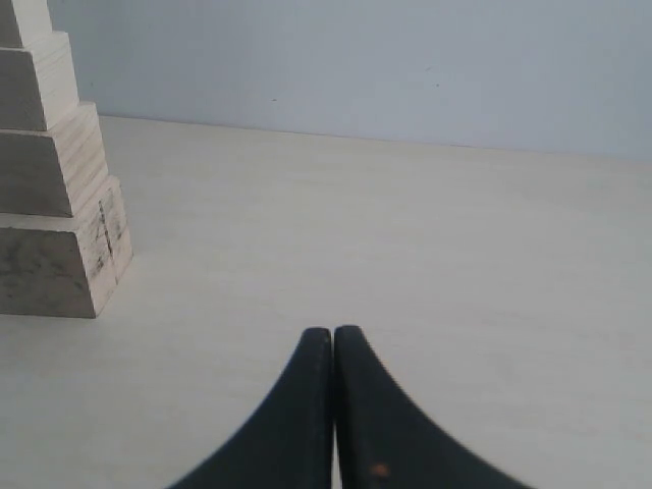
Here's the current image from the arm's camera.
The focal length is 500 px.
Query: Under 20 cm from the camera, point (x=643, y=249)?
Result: no
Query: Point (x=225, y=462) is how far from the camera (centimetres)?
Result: 6.7
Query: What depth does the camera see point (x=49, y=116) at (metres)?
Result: 0.314
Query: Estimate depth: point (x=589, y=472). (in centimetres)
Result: 29.6
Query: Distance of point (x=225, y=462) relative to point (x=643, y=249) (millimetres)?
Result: 536
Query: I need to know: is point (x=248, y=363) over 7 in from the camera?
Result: yes
